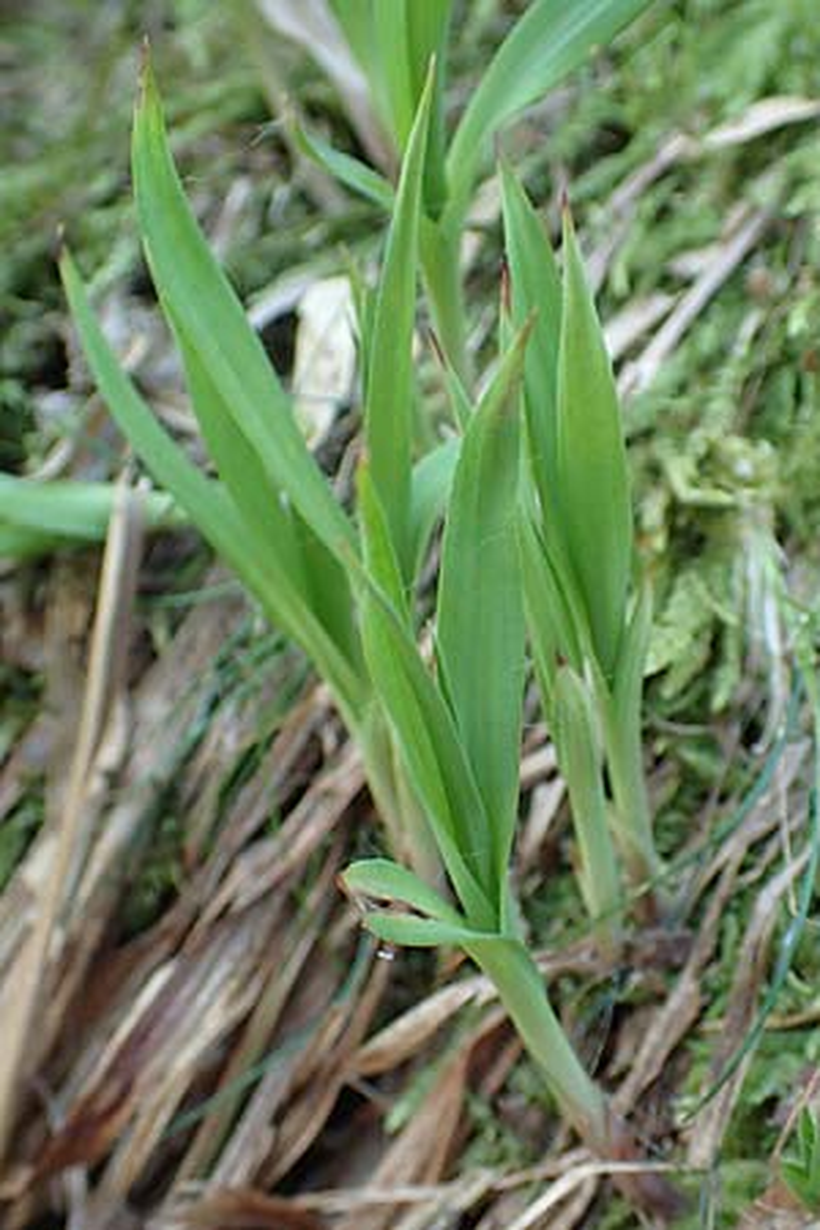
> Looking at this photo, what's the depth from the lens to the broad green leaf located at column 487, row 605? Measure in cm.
Roughly 30.6 centimetres from the viewpoint.
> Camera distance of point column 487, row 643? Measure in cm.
30.8 centimetres.
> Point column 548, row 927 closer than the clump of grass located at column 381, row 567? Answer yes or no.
no
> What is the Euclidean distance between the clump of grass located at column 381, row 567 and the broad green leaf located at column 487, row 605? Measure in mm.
About 13 millimetres.
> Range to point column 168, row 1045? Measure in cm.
About 38.0 centimetres.
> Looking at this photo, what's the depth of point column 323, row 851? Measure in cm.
39.0 centimetres or so.
